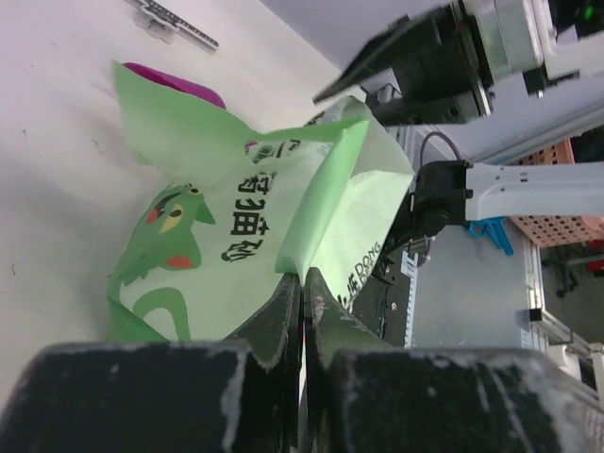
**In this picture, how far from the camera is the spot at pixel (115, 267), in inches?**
It's roughly 13.4 inches from the lens.

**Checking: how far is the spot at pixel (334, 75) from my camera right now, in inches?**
The spot at pixel (334, 75) sits about 25.1 inches away.

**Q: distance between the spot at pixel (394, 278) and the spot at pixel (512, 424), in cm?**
Estimated: 54.6 centimetres.

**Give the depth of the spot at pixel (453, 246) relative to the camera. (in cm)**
I'd say 70.1 centimetres.

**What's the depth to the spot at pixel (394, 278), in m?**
About 0.559 metres from the camera.

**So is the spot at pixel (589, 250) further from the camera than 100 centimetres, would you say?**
yes

